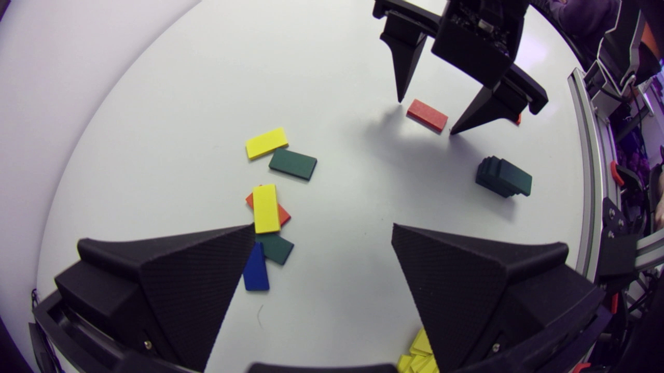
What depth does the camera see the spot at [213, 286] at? Looks like 0.071 m.
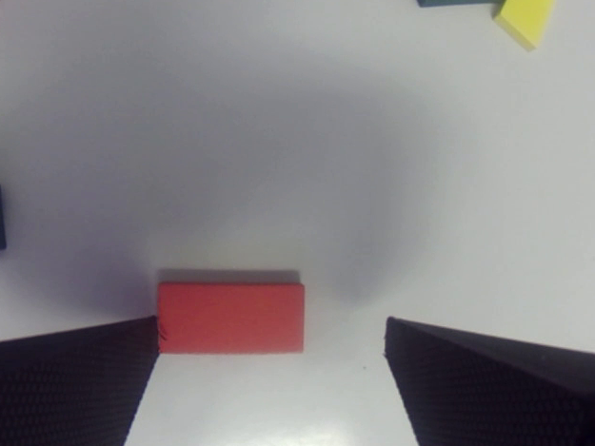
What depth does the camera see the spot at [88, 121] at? Looks like 0.119 m.
